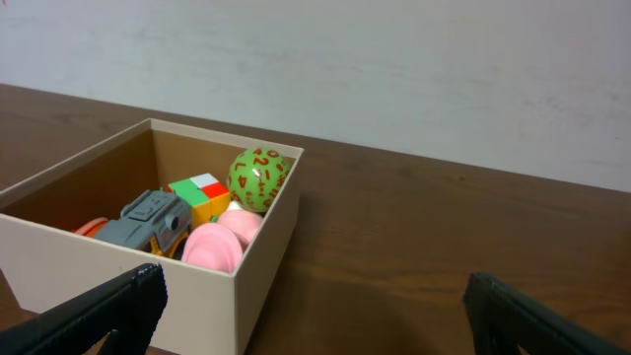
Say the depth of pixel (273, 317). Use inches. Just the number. 11.0
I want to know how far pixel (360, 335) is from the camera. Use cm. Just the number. 27.2
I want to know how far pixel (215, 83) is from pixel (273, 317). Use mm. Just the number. 457
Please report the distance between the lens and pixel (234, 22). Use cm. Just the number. 53.6
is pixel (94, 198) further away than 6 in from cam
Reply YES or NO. YES
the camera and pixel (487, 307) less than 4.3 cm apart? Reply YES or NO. NO
